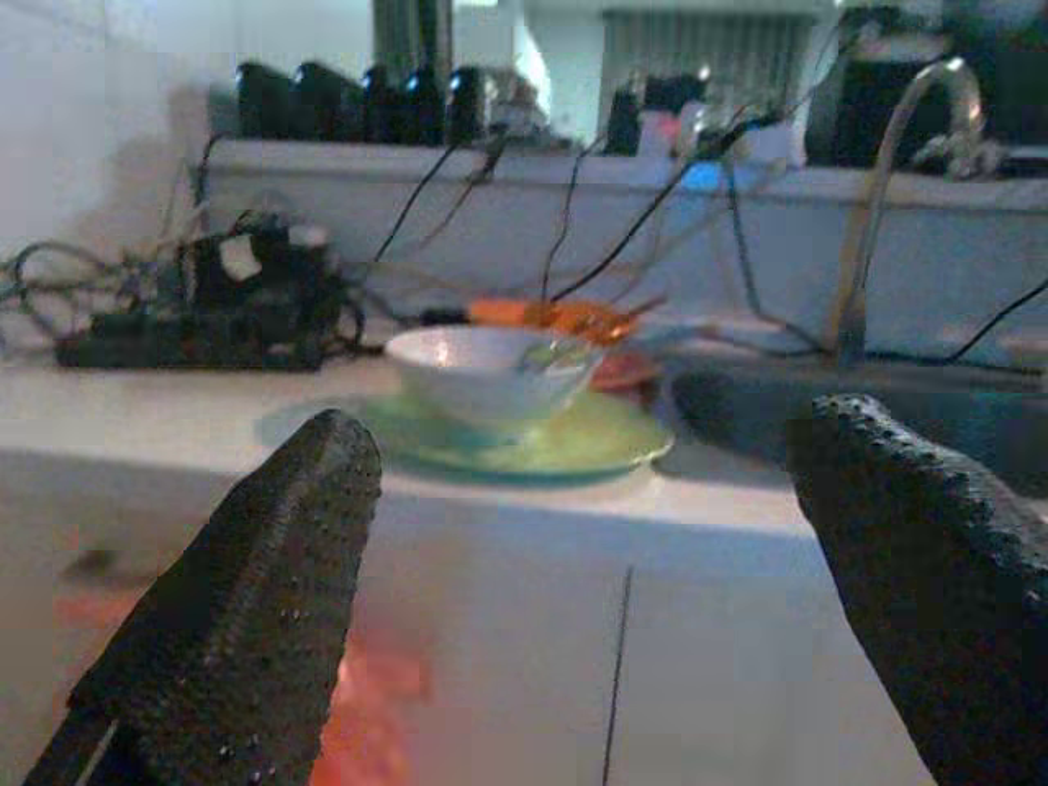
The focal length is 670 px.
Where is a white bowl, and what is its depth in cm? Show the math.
Position in the image: (496, 405)
Edge pixels: (399, 374), (584, 387)
Apparent span = sqrt((584 - 399)^2 + (387 - 374)^2) = 185 px
True span: about 13.1 cm
Distance = focal length * true span / apparent span = 670 * 13.1 / 185 = 47.4 cm
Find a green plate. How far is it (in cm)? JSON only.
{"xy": [601, 434], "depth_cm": 51.2}
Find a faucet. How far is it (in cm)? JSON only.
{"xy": [962, 146], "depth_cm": 58.8}
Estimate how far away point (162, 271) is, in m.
0.850
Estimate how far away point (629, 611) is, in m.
0.427
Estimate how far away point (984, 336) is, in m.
0.851
